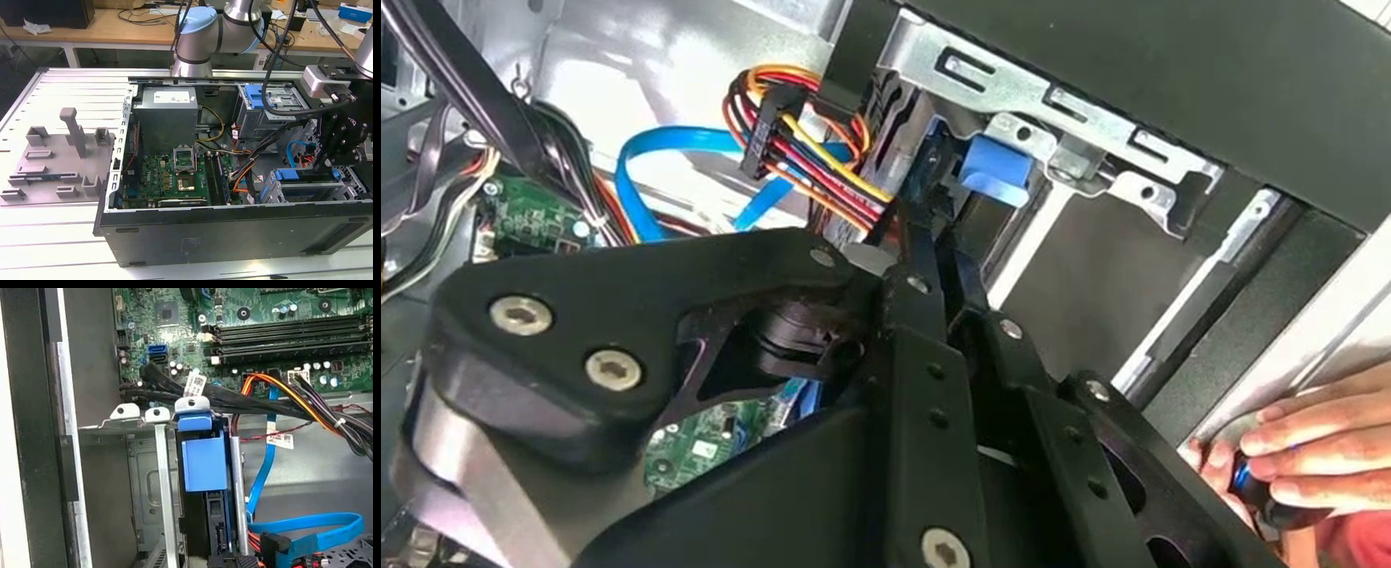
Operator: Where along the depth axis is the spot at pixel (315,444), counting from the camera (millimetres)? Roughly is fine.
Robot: 304 millimetres.
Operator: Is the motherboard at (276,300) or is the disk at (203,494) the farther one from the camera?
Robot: The motherboard.
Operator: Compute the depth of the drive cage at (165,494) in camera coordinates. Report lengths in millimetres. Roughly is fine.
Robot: 164 millimetres.
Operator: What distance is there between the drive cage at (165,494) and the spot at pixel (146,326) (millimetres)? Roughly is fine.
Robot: 194 millimetres.
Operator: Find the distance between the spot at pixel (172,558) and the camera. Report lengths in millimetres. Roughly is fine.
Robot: 163 millimetres.
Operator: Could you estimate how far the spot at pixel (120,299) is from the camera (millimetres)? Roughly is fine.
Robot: 306 millimetres.
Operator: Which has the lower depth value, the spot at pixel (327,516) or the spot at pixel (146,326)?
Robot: The spot at pixel (327,516).
